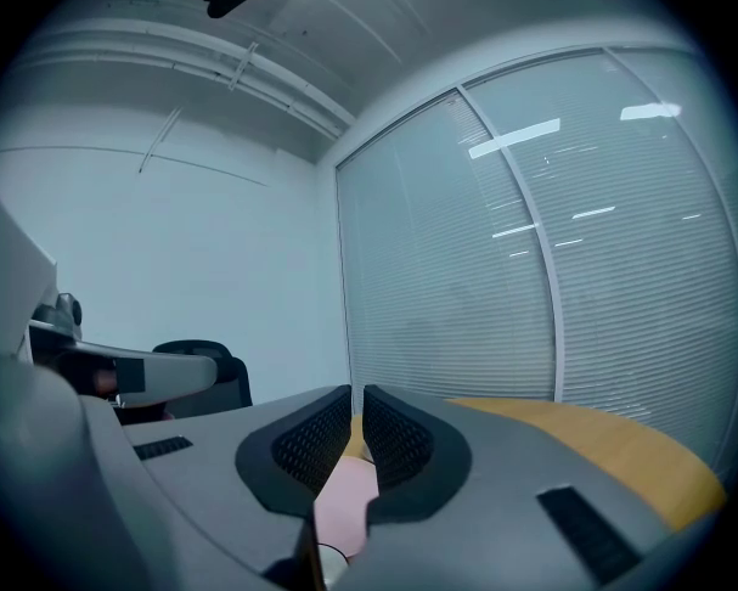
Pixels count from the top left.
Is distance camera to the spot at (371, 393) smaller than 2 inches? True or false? False.
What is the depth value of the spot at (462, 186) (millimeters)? 720 millimeters.
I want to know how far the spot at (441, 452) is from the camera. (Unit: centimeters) 4.9 centimeters.
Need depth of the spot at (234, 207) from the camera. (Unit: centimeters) 93.1 centimeters.
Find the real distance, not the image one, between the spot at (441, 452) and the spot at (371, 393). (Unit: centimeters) 5.5 centimeters.
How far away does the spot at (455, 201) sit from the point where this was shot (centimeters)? 74.5 centimeters.
